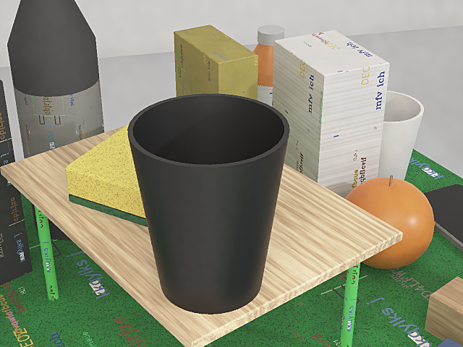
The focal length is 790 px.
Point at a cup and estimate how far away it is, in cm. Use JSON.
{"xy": [209, 202], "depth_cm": 41.7}
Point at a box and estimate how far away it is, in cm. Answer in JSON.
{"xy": [330, 108], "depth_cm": 68.9}
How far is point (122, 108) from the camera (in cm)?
305.4
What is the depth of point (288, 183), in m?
0.600
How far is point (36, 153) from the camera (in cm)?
70.7
